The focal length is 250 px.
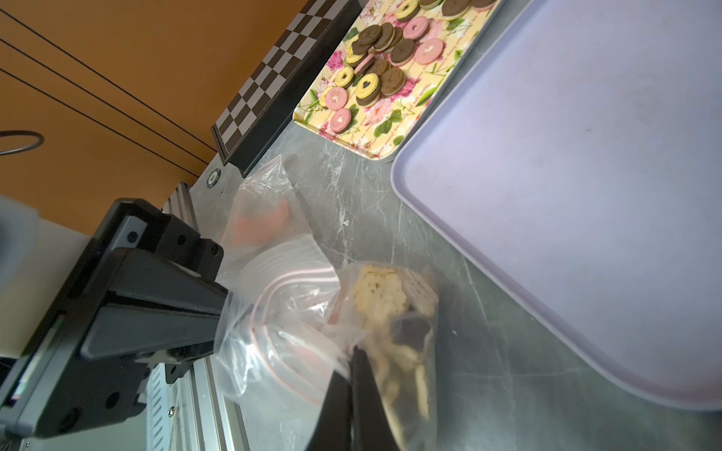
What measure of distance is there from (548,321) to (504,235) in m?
0.057

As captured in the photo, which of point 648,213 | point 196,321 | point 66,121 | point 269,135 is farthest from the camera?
point 66,121

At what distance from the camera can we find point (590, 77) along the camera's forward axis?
18.4 centimetres

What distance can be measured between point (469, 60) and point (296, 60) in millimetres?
259

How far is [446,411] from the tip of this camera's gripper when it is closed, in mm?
107

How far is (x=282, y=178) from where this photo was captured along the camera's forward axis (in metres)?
0.339

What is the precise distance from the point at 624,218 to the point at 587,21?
159 millimetres

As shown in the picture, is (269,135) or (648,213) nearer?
(648,213)

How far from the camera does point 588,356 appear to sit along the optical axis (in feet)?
0.413

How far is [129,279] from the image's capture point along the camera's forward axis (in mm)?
116

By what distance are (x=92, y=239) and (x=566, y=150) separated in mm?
289

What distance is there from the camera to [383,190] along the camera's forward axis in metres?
0.253

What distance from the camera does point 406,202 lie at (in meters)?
0.215

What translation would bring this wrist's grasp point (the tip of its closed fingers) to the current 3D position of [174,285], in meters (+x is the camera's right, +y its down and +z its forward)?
(-0.085, -0.022, 0.024)

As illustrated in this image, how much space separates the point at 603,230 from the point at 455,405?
133 millimetres

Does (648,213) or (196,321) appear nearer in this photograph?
(196,321)

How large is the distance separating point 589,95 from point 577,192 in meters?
0.073

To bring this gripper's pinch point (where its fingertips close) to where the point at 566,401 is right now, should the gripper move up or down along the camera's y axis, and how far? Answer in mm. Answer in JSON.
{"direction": "down", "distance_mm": 39}

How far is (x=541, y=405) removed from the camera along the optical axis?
0.453 feet

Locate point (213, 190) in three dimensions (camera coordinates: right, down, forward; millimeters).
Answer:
(-259, -52, 470)

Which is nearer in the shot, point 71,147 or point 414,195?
point 414,195

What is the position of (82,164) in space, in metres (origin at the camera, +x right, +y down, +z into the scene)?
(-0.517, -0.098, 0.481)

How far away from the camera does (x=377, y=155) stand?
0.885 ft

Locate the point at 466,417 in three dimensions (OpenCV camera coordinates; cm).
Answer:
(6.9, 11.2, 15.3)

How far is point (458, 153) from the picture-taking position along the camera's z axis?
0.220 metres

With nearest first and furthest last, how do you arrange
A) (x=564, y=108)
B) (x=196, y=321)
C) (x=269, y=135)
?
(x=196, y=321) < (x=564, y=108) < (x=269, y=135)

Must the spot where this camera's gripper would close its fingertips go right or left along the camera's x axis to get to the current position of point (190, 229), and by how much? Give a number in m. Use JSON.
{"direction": "left", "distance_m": 0.108}
